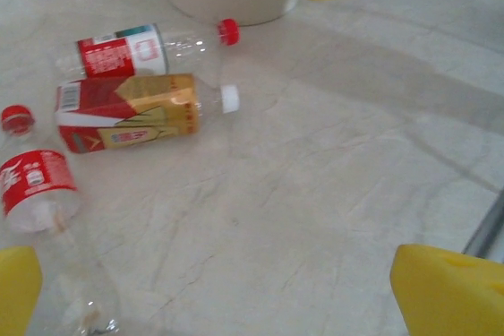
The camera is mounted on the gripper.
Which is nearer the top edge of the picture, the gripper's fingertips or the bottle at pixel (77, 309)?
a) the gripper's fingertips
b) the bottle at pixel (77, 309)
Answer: a
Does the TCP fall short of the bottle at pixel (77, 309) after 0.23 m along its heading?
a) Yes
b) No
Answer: b
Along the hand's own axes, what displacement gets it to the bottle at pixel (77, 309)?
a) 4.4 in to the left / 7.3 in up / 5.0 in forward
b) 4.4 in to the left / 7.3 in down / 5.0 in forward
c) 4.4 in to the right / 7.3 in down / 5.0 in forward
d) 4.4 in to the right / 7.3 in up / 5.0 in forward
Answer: b
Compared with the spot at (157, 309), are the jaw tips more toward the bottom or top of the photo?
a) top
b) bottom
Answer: a
